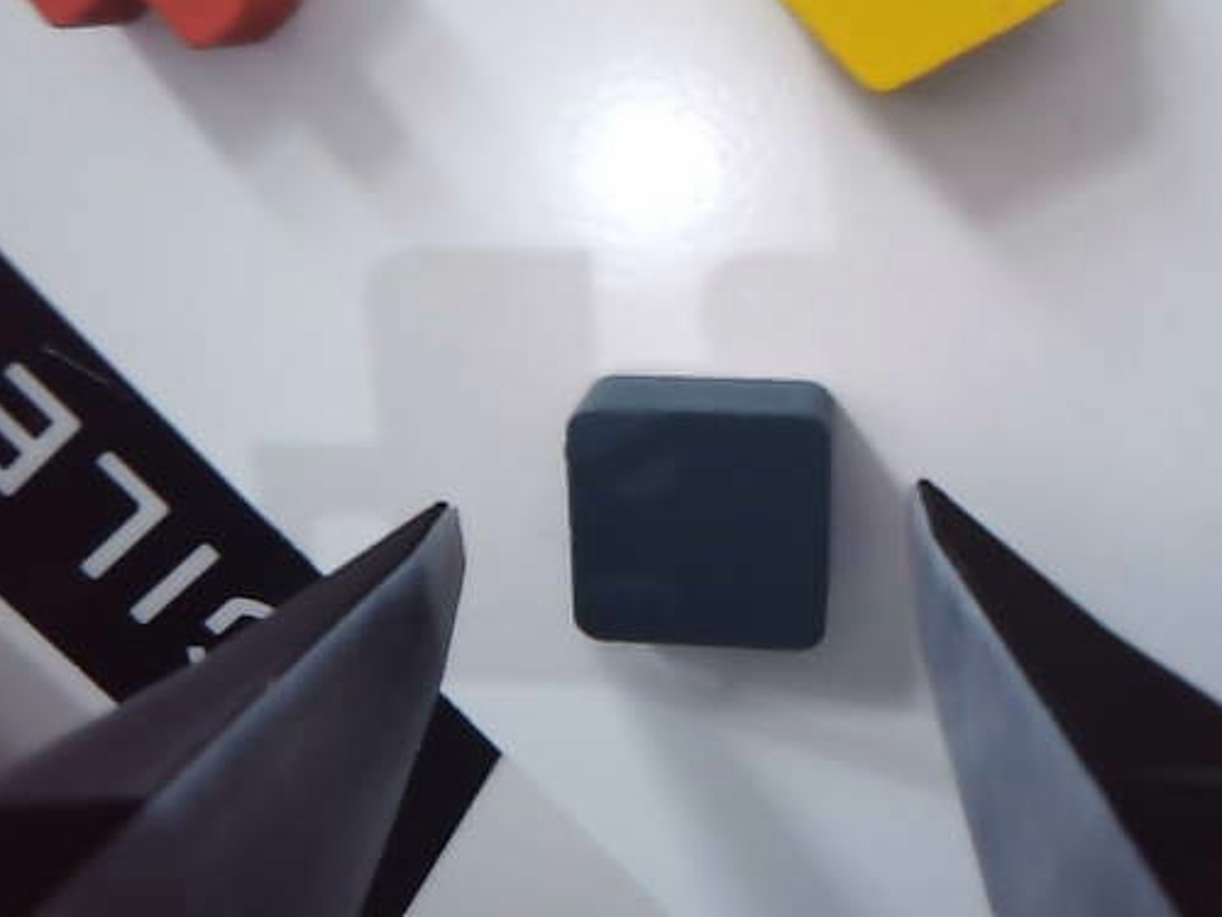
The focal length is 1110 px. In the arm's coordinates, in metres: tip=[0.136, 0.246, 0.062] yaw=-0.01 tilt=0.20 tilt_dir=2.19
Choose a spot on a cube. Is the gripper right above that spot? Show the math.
Cube: at (697, 504)
Where the gripper would land: (681, 524)
Error right in the picture ≈ 0.002 m
Error up in the picture ≈ 0.003 m
Picture right, in the arm's axes = (cos(yaw), sin(yaw)) = (cos(-0.01), sin(-0.01)) = (1.000, -0.010)
Picture up, in the arm's axes = (-sin(yaw), cos(yaw)) = (0.010, 1.000)
Move = error right × picture right + error up × picture up = 0.002 × (1.000, -0.010) + 0.003 × (0.010, 1.000) = (0.002, 0.003) m
Target = tip + move = (0.136, 0.246) + (0.002, 0.003) = (0.138, 0.249) m
Length of the move = √(0.002² + 0.003²) = 0.004 m
Lined up (within 0.02 m)? 0.004 < 0.02, so yes
